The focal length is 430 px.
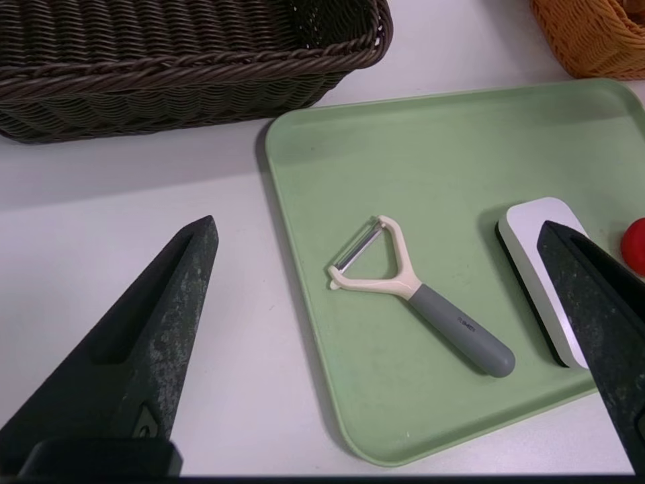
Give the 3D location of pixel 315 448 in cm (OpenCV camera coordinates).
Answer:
(-0.4, 13.0, 27.1)

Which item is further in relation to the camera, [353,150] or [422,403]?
[353,150]

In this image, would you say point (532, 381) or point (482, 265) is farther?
point (482, 265)

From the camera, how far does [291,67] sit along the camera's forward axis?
259mm

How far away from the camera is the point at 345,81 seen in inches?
15.19

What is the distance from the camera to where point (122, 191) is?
317mm

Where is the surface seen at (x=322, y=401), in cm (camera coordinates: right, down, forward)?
(0.0, 10.4, 28.3)

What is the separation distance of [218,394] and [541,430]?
0.735ft

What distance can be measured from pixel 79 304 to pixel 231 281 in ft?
0.315

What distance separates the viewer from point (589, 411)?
0.305 metres

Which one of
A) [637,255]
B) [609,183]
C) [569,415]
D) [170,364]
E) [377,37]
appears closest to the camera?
[170,364]

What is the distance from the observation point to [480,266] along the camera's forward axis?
0.334 m

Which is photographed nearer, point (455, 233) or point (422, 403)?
point (422, 403)

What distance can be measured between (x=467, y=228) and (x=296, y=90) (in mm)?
170

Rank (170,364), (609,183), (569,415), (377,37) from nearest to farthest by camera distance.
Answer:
(170,364), (377,37), (569,415), (609,183)

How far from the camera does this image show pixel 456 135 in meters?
0.380

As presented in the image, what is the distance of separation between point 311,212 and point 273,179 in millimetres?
38

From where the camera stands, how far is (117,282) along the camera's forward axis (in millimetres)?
293

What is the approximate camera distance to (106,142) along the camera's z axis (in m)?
0.330

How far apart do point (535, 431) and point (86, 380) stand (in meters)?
0.312

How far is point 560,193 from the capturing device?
0.374 metres

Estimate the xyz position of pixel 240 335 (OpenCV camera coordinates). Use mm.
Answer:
(-54, 62, 291)

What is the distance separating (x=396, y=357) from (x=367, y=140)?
17.8 centimetres
